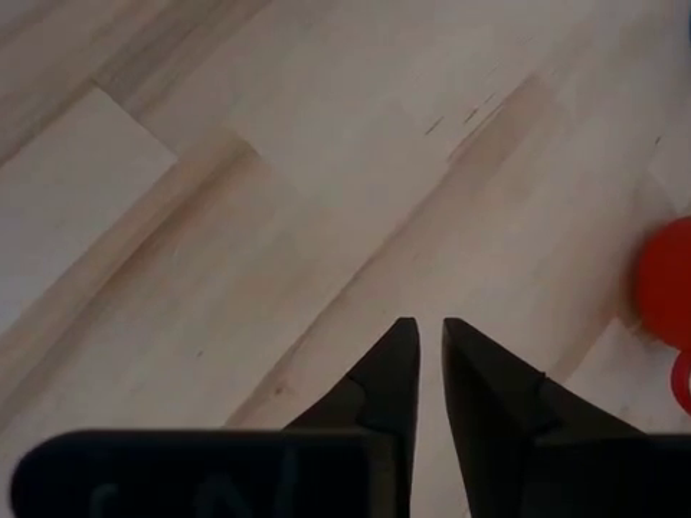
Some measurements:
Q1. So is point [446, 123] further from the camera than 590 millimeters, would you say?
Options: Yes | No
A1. No

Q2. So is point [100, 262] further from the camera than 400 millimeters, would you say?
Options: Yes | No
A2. No

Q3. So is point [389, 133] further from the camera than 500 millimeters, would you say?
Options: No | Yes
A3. No

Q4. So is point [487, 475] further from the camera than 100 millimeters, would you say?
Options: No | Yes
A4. No

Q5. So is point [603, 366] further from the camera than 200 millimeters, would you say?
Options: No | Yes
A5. Yes

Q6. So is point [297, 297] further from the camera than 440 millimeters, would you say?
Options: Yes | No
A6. No

